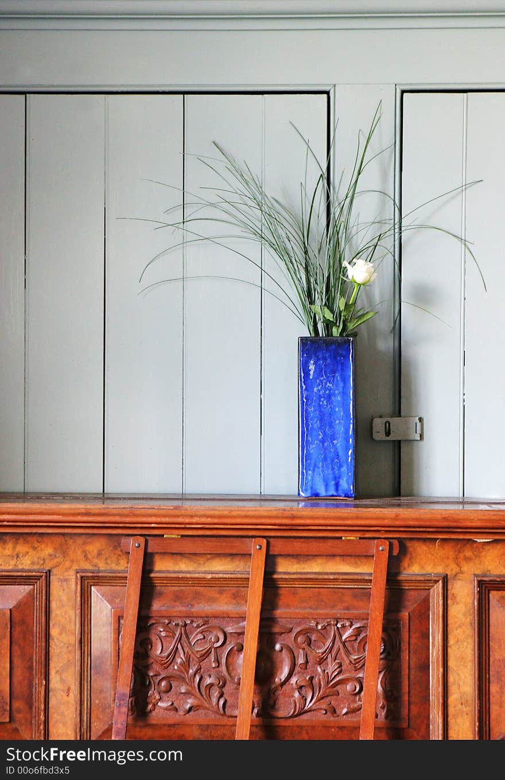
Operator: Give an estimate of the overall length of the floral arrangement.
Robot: 0.66 m.
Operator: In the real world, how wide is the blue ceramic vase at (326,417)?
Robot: 0.10 m.
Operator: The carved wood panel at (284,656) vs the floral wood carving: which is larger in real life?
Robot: The carved wood panel.
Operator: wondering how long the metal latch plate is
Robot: 0.10 m.
